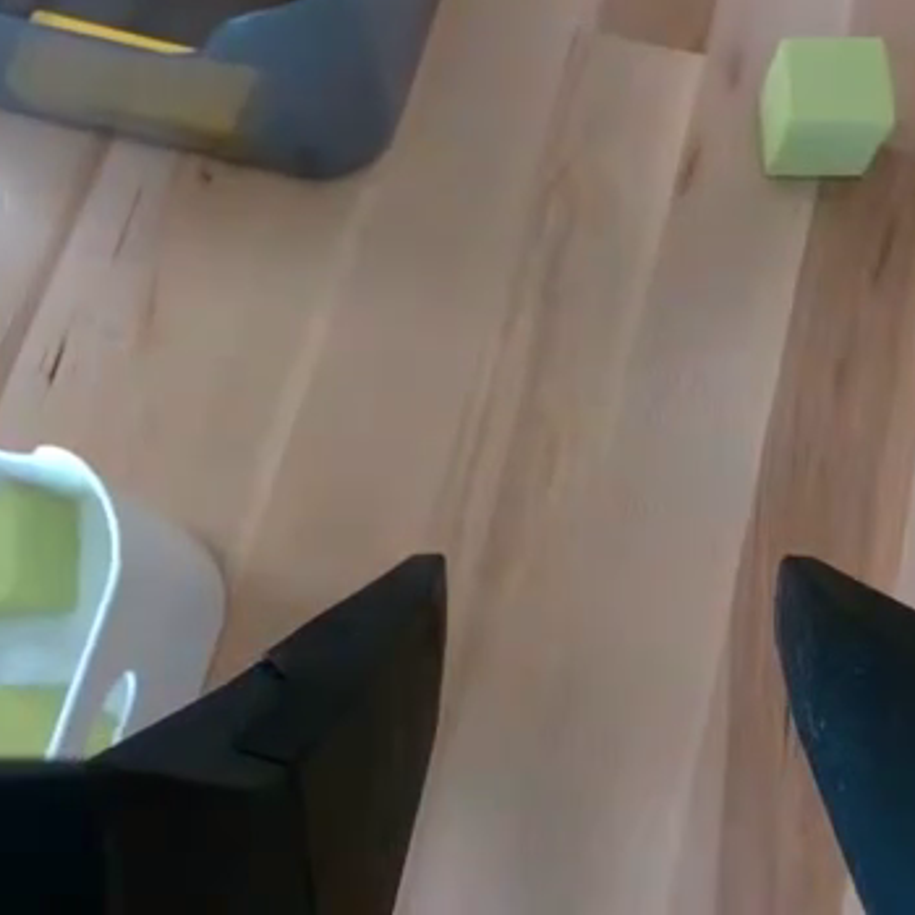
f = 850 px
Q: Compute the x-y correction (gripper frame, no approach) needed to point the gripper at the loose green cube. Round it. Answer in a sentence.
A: Aiming the tool tip at the loose green cube without moving forward requires 0.07 m to the right and 0.07 m up.
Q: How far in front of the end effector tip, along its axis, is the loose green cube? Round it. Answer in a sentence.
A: The loose green cube lies ahead of the gripper tips, along the gripper axis, by 0.17 m.
